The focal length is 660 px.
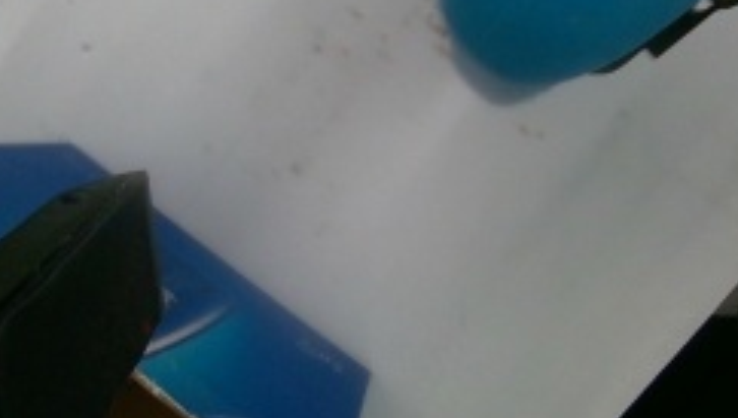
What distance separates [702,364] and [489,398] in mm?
223

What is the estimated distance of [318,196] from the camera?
1.379 feet

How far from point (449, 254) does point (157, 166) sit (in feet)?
0.642

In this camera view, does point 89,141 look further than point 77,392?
Yes

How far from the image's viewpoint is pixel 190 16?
1.346 feet

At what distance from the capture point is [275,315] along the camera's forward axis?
0.411m

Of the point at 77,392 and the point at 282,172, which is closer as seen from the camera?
the point at 77,392

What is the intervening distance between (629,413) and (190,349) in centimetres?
39.3

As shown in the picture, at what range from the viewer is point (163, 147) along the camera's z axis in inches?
16.68

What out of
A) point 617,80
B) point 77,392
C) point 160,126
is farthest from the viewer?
point 160,126

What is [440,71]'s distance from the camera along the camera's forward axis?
1.323 ft

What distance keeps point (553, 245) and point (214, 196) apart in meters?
0.216

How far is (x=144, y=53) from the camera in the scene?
416mm

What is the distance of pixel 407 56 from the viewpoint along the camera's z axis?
0.403 metres

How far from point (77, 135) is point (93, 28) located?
70 mm

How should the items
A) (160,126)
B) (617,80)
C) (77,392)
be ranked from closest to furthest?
(77,392), (617,80), (160,126)

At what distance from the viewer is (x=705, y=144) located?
397mm

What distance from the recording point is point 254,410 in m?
0.306

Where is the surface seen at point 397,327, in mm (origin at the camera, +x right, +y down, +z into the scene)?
(19, 75, 429)

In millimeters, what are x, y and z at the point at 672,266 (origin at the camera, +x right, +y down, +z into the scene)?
(188, 35, 409)

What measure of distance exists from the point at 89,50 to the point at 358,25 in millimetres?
174

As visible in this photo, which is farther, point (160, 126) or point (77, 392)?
point (160, 126)

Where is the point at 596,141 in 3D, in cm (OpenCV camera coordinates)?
(14.0, -4.2, 40.2)
